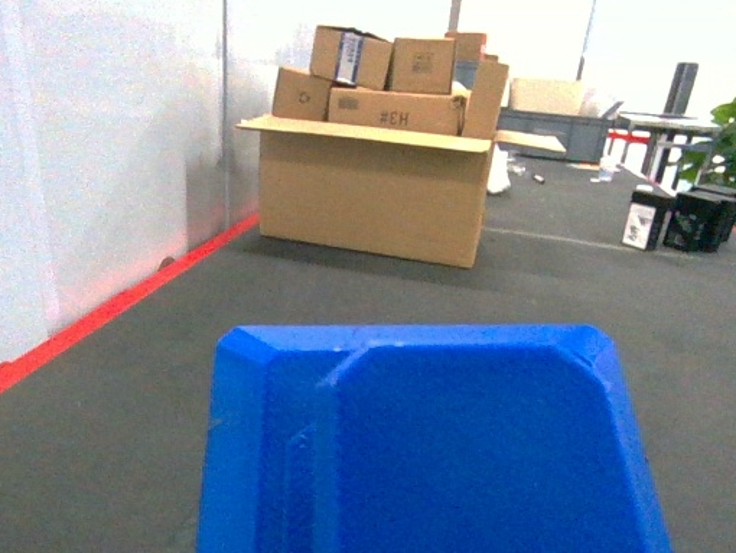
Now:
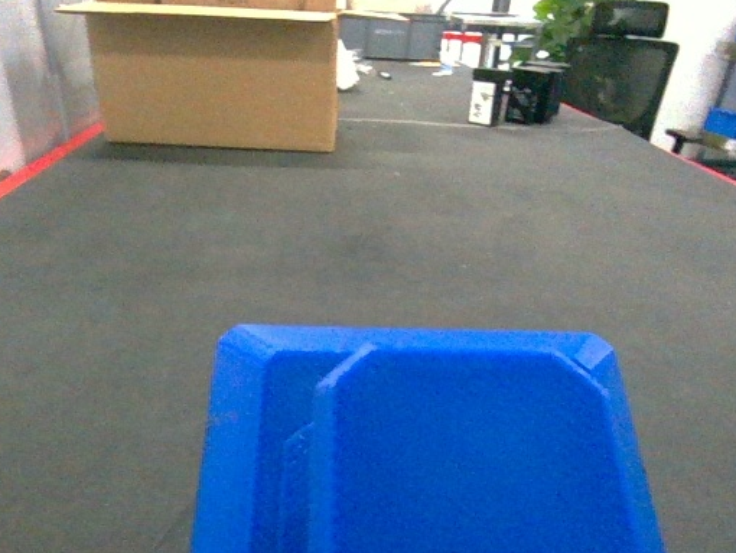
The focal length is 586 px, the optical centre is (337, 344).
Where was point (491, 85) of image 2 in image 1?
[651, 210]
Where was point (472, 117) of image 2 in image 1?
[627, 239]
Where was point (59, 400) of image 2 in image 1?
[166, 525]
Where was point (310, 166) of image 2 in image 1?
[447, 282]
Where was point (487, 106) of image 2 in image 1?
[644, 230]
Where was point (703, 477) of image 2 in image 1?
out of view
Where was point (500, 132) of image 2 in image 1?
[656, 259]
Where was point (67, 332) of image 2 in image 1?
[187, 446]
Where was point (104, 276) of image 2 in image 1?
hidden
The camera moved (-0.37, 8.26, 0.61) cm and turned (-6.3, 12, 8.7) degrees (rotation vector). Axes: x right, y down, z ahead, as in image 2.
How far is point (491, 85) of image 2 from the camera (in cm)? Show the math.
Match in image 1: (651, 210)
Lens distortion: small
Corrected for the turn = (651, 210) rotated by (6.3, -12, -8.7) degrees = (488, 119)
Parallax in y = 119 − 85 = 34 px
Pixels from centre = 119 − 344 = -225 px
Depth = (focal length × move down − pixels from centre × move ahead) / parallax = (586 × 8.26 − (-225) × 0.61) / 34 = (4840.36 − (-137.25)) / 34 = 4977.61 / 34 = 146.4 cm
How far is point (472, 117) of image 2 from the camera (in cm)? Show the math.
Match in image 1: (627, 239)
Lens distortion: small
Corrected for the turn = (627, 239) rotated by (6.3, -12, -8.7) degrees = (470, 149)
Parallax in y = 149 − 117 = 32 px
Pixels from centre = 149 − 344 = -195 px
Depth = (focal length × move down − pixels from centre × move ahead) / parallax = (586 × 8.26 − (-195) × 0.61) / 32 = (4840.36 − (-118.95)) / 32 = 4959.31 / 32 = 155.0 cm
